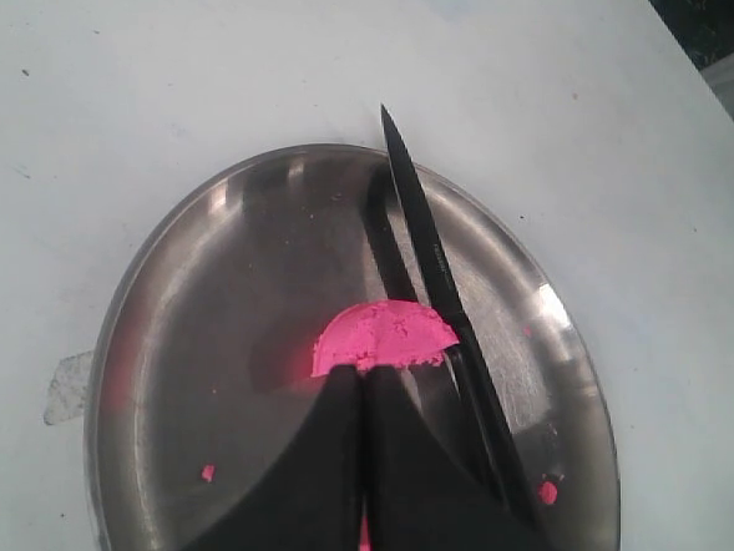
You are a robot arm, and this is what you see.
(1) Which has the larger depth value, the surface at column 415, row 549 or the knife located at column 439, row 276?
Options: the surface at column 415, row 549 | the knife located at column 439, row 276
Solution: the knife located at column 439, row 276
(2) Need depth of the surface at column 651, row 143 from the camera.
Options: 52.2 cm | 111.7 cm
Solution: 52.2 cm
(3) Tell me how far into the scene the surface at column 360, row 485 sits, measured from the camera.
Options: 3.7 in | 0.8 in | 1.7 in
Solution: 3.7 in
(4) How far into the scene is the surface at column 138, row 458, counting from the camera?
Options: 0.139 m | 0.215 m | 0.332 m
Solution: 0.215 m
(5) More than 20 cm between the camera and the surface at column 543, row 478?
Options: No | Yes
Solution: Yes
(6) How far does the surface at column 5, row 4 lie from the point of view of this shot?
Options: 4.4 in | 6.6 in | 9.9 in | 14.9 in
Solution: 9.9 in
